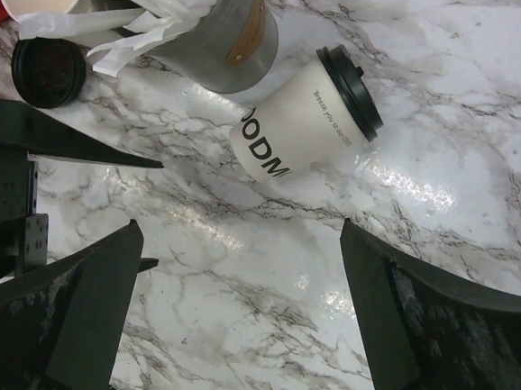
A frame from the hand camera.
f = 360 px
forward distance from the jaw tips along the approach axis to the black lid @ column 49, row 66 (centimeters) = 29.6
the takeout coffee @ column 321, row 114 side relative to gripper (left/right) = right
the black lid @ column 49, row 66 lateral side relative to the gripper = left
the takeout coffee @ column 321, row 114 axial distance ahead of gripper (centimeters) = 13.8
